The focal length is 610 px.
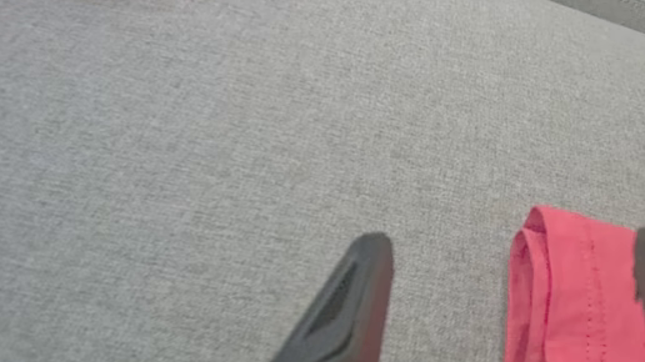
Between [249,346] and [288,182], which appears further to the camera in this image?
[288,182]

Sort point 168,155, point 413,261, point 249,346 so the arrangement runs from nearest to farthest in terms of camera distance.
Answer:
point 249,346
point 413,261
point 168,155

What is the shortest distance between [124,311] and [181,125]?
0.075 meters

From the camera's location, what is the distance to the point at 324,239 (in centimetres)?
19.9

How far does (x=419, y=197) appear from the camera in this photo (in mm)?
216

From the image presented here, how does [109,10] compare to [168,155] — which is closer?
[168,155]

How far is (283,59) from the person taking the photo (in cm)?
26.9

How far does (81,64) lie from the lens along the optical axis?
9.96 inches

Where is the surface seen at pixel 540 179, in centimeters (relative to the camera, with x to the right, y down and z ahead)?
(8.4, -0.1, 22.9)

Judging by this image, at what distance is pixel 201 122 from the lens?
0.233 meters

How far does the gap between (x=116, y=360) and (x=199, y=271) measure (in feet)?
0.103

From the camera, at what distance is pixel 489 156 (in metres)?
0.236

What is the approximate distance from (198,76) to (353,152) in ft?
0.219

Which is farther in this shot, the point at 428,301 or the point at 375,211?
the point at 375,211

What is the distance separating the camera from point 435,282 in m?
0.191

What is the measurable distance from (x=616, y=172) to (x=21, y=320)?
20.8 cm

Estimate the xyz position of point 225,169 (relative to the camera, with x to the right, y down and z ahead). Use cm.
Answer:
(-3.0, -0.4, 21.8)

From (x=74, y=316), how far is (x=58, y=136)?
0.228 feet

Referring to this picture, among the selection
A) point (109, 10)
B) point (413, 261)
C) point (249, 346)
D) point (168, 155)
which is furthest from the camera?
point (109, 10)

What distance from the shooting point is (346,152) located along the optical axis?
23.0cm

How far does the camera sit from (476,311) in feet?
0.603

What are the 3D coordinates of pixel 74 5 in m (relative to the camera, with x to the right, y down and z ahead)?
(-0.095, -0.070, 0.281)

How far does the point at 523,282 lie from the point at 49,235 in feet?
0.448
